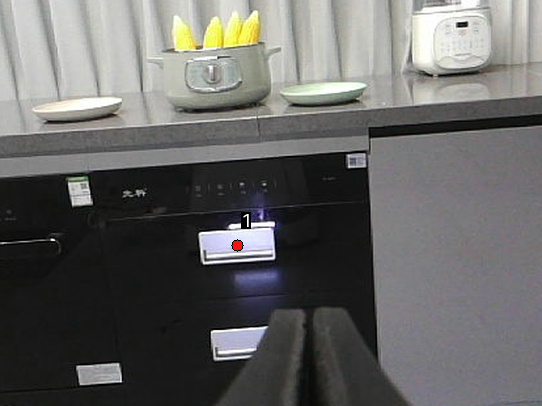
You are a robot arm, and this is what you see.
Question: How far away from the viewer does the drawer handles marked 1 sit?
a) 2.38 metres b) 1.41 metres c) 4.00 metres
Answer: b

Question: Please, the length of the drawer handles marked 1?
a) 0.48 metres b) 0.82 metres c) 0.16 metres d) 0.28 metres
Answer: c

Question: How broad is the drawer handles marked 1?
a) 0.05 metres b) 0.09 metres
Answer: b

